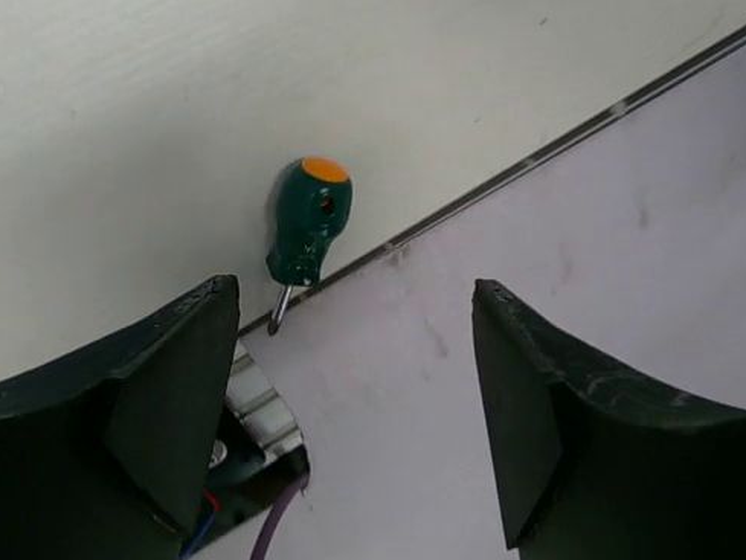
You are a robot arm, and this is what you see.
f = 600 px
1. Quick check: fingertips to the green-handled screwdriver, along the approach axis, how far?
9 cm
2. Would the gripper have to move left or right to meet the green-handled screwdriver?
Left
